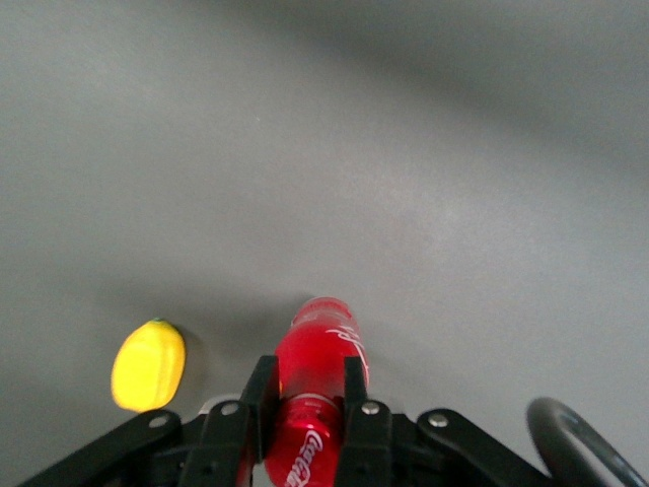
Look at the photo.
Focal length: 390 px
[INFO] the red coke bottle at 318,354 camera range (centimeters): 17
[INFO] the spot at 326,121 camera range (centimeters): 35
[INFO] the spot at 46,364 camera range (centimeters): 36
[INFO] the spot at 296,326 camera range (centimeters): 21
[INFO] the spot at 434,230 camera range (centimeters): 35
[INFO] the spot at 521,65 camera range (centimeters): 35
